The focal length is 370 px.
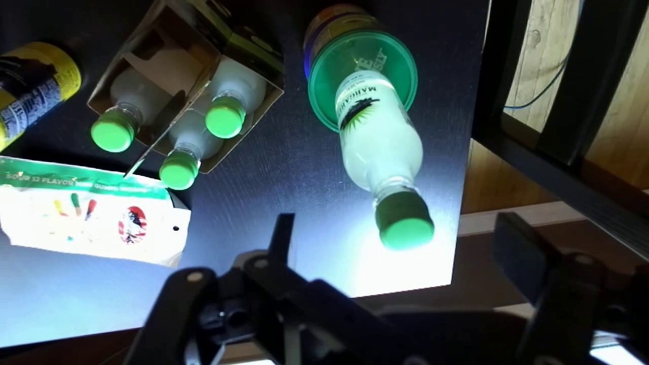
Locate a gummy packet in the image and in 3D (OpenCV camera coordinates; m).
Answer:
(91, 211), at (-0.291, 0.032, 0.460)

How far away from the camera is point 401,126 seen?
0.213 meters

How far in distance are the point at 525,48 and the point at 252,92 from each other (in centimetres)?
117.5

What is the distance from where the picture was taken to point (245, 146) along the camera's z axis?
0.458 metres

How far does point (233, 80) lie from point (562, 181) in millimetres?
346

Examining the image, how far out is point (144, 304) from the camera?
594 mm

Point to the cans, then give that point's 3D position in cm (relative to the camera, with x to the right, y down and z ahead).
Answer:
(324, 98), at (-0.2, -7.0, 30.0)

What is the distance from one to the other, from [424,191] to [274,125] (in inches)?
9.02

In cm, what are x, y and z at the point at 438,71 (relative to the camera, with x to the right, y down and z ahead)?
(12.8, -13.0, 42.6)

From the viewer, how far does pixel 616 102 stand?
52.01 inches

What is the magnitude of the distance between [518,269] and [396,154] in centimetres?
8.5

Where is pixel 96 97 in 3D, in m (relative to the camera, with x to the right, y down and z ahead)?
(-0.183, -0.070, 0.297)

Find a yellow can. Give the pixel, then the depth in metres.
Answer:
[38, 76], 0.326 metres

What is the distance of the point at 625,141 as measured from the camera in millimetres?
1428

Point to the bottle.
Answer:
(380, 134)

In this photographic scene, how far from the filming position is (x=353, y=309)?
89 millimetres

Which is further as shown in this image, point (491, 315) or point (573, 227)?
point (573, 227)

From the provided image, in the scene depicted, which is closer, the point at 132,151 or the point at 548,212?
the point at 132,151

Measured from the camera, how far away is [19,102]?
0.979ft

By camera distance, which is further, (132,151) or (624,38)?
(132,151)

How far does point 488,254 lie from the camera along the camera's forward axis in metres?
1.400
